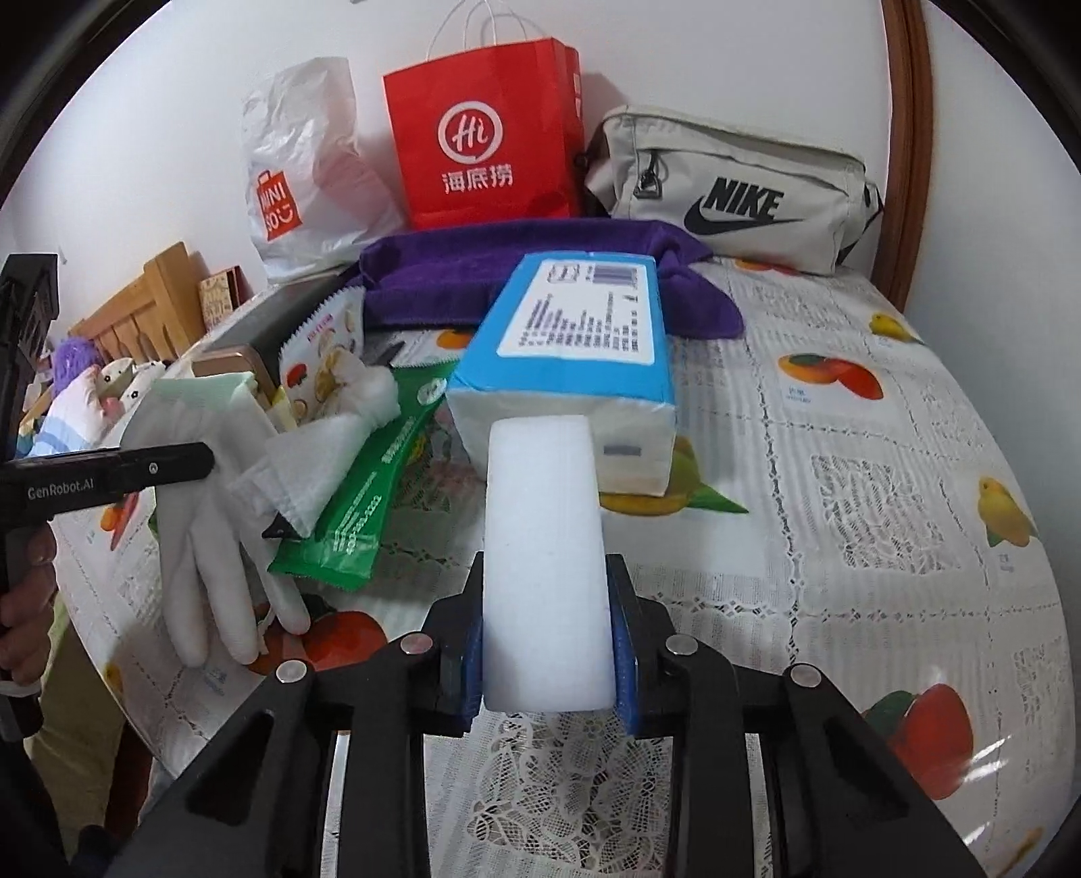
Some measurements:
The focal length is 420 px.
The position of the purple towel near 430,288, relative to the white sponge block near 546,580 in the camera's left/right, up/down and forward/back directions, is 89 mm left, 158 mm up and 191 mm forward.
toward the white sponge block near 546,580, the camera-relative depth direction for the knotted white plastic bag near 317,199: closer
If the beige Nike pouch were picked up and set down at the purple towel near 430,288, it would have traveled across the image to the left.
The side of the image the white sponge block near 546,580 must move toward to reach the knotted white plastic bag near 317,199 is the left.
